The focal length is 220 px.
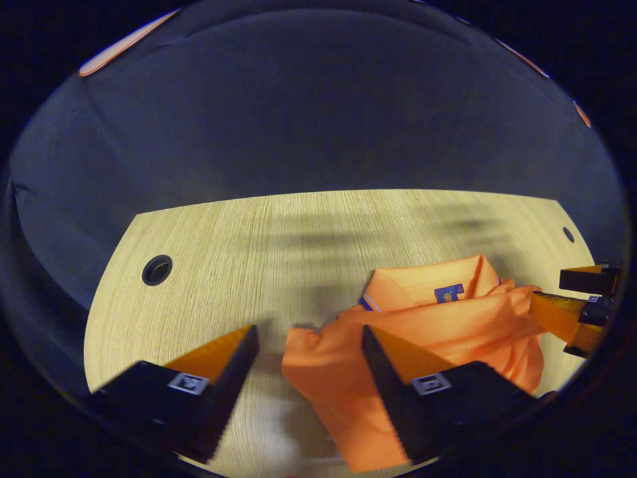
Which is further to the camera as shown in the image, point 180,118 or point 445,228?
point 445,228

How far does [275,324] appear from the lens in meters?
0.204

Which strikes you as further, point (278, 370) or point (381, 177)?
point (381, 177)

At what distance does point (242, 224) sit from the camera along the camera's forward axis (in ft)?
1.018

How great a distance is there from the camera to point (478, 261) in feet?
0.756

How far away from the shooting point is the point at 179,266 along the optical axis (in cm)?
26.0

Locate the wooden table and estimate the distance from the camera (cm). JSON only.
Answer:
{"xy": [257, 252], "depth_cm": 27.2}

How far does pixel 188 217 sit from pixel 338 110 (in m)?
0.313

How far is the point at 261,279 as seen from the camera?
9.59 inches

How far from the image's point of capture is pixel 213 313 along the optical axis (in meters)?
0.212

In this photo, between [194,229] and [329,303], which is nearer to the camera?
[329,303]

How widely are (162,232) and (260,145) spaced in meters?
0.249

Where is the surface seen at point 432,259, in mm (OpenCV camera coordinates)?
(149, 30, 246)

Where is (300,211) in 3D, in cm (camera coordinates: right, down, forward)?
(-2.8, -4.8, 32.0)

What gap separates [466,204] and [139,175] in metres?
0.593

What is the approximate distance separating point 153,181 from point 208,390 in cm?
38.1

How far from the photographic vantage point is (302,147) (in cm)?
26.3

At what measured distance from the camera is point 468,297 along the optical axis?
20.1 centimetres

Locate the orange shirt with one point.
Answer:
[416,339]
